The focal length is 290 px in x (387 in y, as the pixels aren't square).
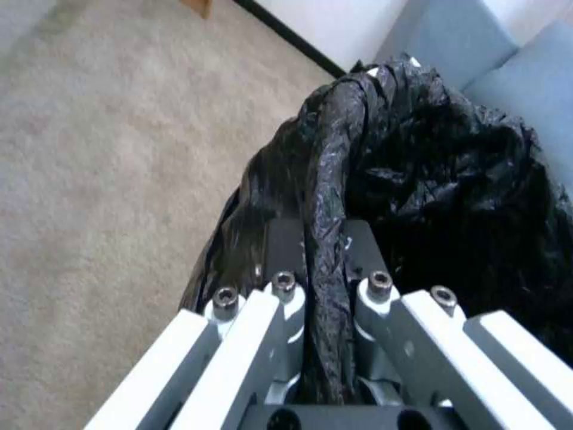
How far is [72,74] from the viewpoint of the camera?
1.835 ft

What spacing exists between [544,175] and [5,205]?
1.906 ft

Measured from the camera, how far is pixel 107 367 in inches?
13.81

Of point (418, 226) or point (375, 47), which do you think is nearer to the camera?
point (418, 226)

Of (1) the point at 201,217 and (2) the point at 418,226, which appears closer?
(2) the point at 418,226

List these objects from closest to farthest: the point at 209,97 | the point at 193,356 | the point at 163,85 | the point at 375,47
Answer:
1. the point at 193,356
2. the point at 163,85
3. the point at 209,97
4. the point at 375,47

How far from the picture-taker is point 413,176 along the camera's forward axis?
0.212m

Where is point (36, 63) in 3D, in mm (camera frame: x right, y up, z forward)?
(-458, 206, 526)

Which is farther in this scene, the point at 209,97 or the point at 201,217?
the point at 209,97

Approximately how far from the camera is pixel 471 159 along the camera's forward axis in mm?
215

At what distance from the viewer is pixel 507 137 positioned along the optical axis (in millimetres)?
207

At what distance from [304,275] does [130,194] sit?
0.487 m

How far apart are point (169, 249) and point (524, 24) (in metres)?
1.951

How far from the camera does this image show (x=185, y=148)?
630 millimetres

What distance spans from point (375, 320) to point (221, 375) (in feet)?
0.146

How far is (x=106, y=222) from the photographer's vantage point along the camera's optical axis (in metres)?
0.445

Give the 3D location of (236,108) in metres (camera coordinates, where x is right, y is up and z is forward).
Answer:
(-0.144, 0.226, 0.835)

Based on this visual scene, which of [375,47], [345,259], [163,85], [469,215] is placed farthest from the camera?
[375,47]

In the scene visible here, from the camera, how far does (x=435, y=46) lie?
1.341 metres

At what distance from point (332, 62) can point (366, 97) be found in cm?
147.2

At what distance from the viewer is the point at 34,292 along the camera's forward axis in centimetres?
34.9

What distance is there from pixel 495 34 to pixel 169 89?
147.2 cm

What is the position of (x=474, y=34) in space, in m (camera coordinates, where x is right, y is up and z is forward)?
(0.871, 0.623, 1.335)
